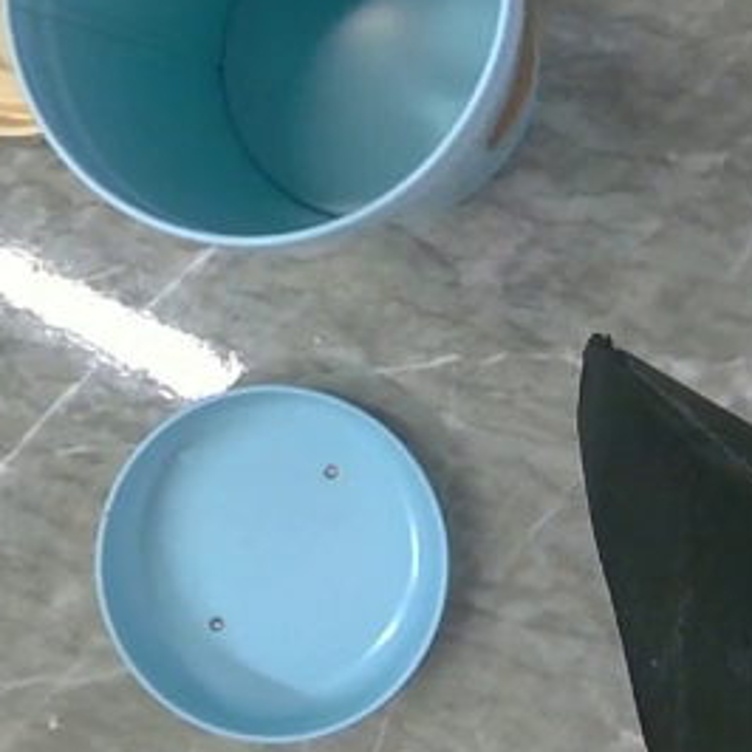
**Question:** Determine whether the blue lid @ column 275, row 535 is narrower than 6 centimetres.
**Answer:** no

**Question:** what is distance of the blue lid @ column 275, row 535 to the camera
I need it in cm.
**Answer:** 37.5

